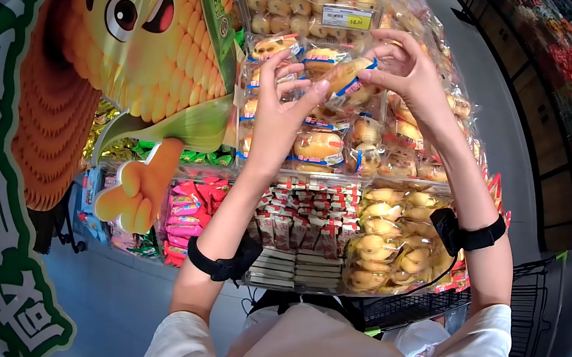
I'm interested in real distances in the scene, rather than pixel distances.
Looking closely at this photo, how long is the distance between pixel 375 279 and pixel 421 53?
43.2 cm

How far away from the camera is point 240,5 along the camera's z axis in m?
0.305

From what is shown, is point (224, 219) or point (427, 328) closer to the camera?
point (224, 219)

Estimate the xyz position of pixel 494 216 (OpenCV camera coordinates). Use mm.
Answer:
(227, 38, 175)

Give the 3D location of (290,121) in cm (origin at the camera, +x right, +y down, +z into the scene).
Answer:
(0.5, -5.6, 22.2)

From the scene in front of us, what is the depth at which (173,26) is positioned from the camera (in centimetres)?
15.5

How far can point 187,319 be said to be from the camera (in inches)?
8.80

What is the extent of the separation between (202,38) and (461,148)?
0.295 metres

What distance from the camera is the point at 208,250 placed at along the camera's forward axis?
25.5 cm

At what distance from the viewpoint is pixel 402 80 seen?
0.628ft

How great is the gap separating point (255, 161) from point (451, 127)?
0.201 m

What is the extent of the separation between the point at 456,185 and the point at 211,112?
0.302 metres

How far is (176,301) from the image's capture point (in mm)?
247

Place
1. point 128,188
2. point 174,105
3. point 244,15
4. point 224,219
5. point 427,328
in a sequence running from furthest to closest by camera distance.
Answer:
point 427,328, point 244,15, point 224,219, point 174,105, point 128,188

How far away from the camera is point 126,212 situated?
0.455 ft

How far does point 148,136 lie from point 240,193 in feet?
0.369

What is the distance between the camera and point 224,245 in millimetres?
256

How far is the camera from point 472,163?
0.177 m

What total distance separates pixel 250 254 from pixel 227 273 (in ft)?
0.162

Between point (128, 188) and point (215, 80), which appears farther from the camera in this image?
point (215, 80)

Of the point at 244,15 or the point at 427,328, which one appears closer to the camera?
the point at 244,15

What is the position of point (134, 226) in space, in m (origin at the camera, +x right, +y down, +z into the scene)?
(-0.118, 0.036, 0.150)

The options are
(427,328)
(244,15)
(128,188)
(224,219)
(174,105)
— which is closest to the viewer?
(128,188)
